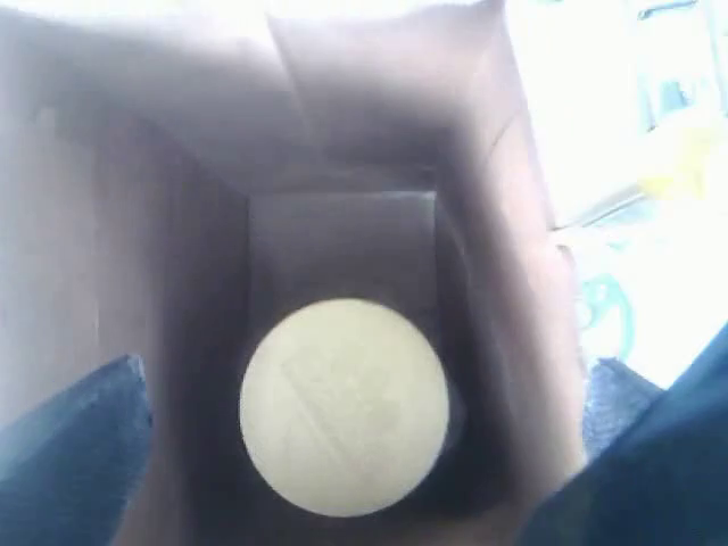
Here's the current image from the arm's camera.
Estimate the camera's range to the olive-lidded jar at (342, 404). Measure in cm.
Answer:
Around 25.0 cm
Check which of the spot at pixel (182, 80) and the spot at pixel (306, 418) is farther from the camera.
Answer:
The spot at pixel (306, 418)
Check whether the distance from the camera to the brown paper bag at (148, 228) exceeds 10 cm.
Answer:
Yes
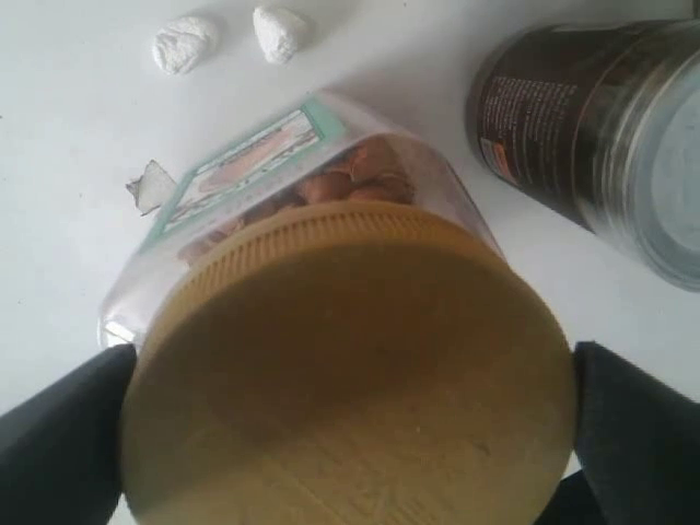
Estimate the camera's range to the can at (591, 121). Measure in cm.
Answer:
Around 15.7 cm
Check whether the distance from the camera to the jar at (340, 362) exceeds 7 cm.
Answer:
Yes
